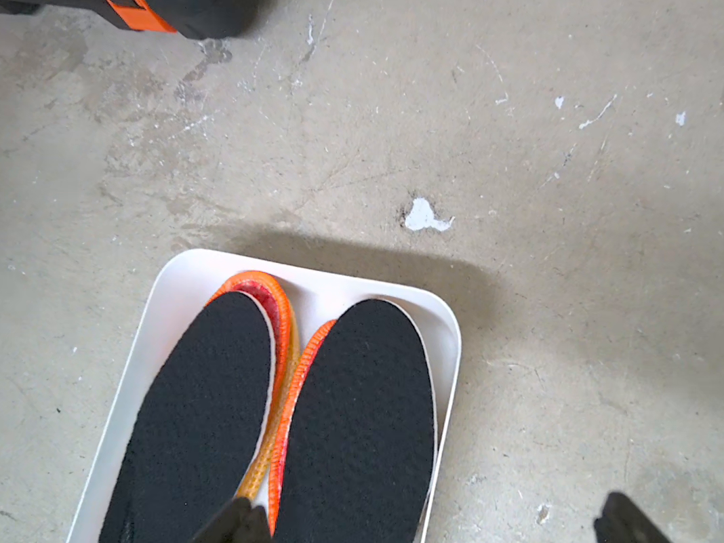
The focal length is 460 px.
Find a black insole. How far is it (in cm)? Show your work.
Pixel: (361, 441)
Endpoints: (283, 478), (424, 501)
Span in pixels = √((424 − 283)² + (501 − 478)²) = 143 px
Real span ≈ 7.1 cm
Distance = focal length × real span / span in pixels = 460 × 7.1 / 143 = 22.8 cm
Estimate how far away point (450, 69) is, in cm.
31.5
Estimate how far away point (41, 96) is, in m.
0.39
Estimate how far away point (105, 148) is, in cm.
35.9
